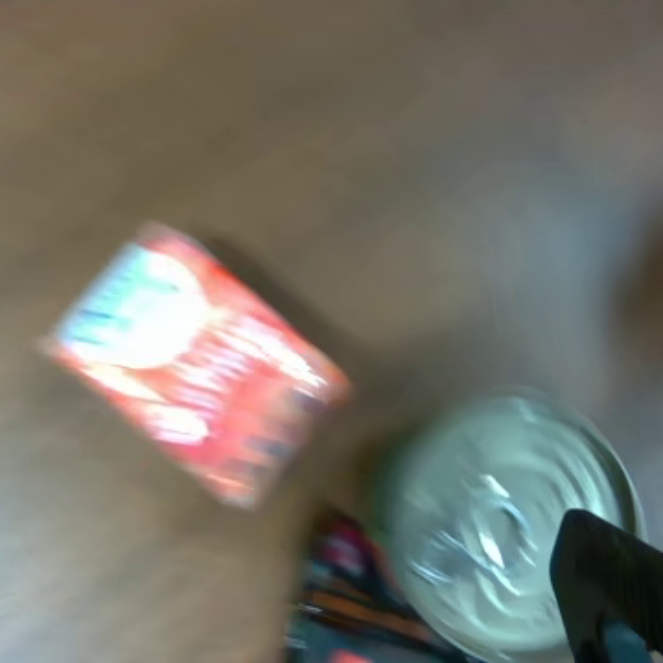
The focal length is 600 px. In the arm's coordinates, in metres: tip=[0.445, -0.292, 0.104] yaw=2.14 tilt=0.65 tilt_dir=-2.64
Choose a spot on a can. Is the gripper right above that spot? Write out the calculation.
Can: pixel (509, 463)
Where the gripper would land: (236, 501)
Gap right in the picture ~ 0.082 m
Gap up in the picture ~ 0.012 m
Picture right, in the arm's axes = (cos(yaw), sin(yaw)) = (cos(2.14), sin(2.14)) = (-0.539, 0.842)
Picture up, in the arm's axes = (-sin(yaw), cos(yaw)) = (-0.842, -0.539)
Move = gap right * picture right + gap up * picture up = 0.082 * (-0.539, 0.842) + 0.012 * (-0.842, -0.539) = (-0.054, 0.063) m
Target = tip + move = (0.445, -0.292) + (-0.054, 0.063) = (0.391, -0.229) m
Length of the move = sqrt((-0.054)**2 + 0.063**2) = 0.083 m
Lined up (within 0.02 m)? 0.083 >= 0.02, so no
